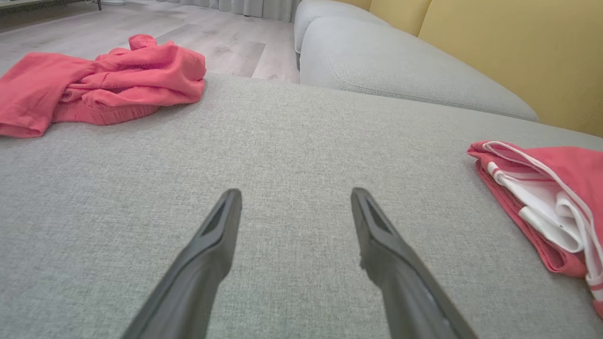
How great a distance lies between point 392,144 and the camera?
0.297 metres

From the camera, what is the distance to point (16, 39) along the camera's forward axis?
1465mm

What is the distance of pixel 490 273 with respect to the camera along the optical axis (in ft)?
0.614

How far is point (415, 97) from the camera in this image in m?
0.653

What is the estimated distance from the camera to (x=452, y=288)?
0.571ft

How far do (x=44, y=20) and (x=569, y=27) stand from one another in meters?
2.837

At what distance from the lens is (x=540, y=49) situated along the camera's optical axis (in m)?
0.791

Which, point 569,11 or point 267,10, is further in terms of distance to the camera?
point 267,10

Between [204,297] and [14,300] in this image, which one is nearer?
[204,297]

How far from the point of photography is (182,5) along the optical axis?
10.584 feet

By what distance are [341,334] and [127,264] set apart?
0.405 ft

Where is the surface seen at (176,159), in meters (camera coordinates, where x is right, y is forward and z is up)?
(-0.101, 0.224, 0.008)

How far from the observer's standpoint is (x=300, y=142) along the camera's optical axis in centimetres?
27.2

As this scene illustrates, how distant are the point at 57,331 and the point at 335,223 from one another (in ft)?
0.534

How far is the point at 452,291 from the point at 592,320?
0.098 metres

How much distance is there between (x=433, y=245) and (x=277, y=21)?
3.733 m

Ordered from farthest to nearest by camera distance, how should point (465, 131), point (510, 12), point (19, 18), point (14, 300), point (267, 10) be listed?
point (267, 10), point (19, 18), point (510, 12), point (465, 131), point (14, 300)

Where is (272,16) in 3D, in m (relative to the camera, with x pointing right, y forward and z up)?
(-0.360, 3.437, 1.876)

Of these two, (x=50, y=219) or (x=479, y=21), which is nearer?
(x=50, y=219)

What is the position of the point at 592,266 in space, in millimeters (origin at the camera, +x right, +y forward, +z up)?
(198, 184, -66)

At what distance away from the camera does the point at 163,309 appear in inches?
2.33

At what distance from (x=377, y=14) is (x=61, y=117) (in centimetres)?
251.9

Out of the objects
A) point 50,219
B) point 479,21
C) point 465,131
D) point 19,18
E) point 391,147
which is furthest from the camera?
point 19,18
